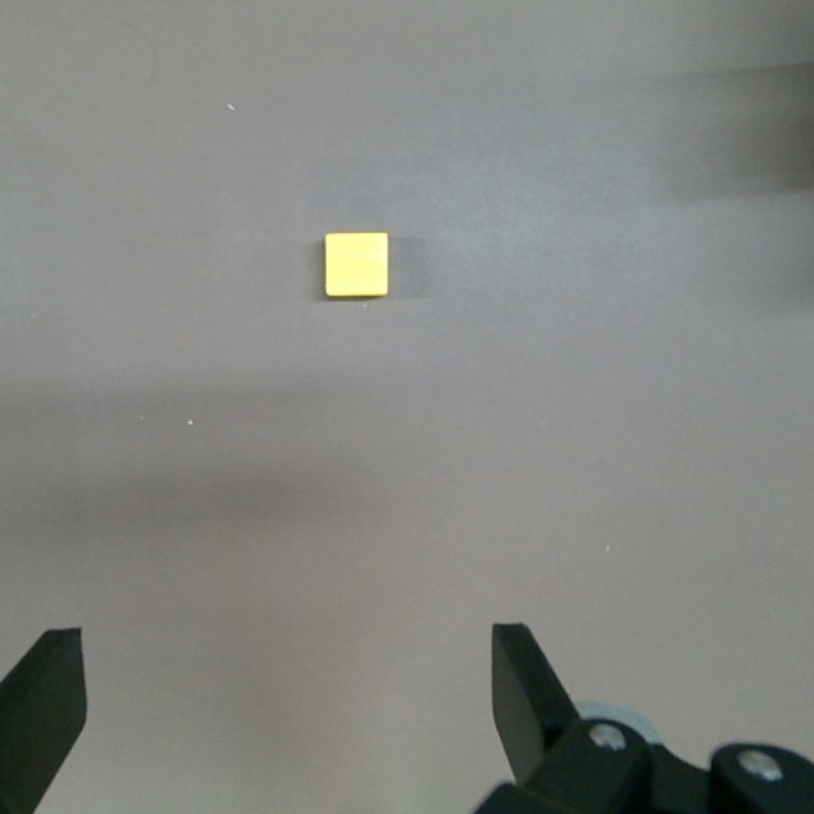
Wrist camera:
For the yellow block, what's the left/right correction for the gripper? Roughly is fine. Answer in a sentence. I'd say 0.03 m right.
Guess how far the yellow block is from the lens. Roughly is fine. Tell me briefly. Depth: 0.55 m.
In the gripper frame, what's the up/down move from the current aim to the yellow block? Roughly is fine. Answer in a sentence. Offset is 0.12 m up.
